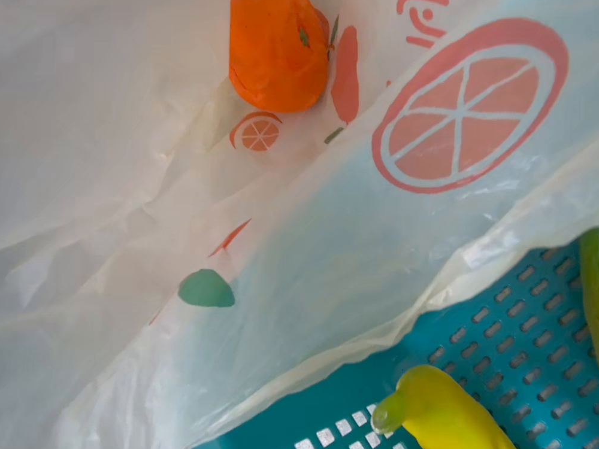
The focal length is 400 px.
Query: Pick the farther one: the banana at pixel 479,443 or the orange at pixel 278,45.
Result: orange
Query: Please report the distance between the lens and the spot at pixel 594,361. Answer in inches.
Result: 6.4
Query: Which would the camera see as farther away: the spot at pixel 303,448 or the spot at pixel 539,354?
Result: spot at pixel 539,354
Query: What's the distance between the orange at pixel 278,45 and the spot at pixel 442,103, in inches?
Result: 6.3
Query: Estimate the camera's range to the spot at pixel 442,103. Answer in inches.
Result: 4.0
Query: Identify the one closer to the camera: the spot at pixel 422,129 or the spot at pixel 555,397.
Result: spot at pixel 422,129
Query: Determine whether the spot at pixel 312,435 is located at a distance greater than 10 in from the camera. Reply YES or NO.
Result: NO
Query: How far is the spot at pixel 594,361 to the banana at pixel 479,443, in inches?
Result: 2.6
